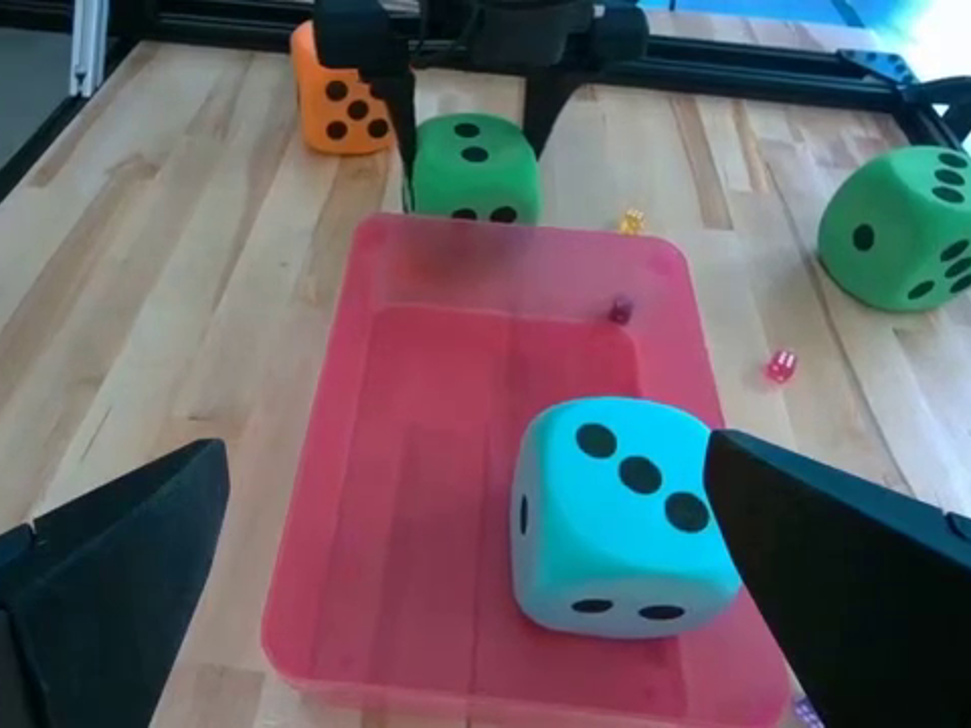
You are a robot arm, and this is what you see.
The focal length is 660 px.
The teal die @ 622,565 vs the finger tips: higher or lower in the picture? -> Lower.
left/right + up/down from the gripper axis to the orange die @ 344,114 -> 6.8 centimeters to the left, 5.6 centimeters up.
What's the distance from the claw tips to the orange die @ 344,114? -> 44.6 centimeters.
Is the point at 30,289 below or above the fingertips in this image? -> Above.
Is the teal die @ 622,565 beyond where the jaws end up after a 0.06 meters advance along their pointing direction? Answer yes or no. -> Yes.
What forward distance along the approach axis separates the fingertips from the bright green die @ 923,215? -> 30.1 centimeters.
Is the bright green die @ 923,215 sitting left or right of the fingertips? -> Right.
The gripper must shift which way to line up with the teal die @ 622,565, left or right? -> Right.
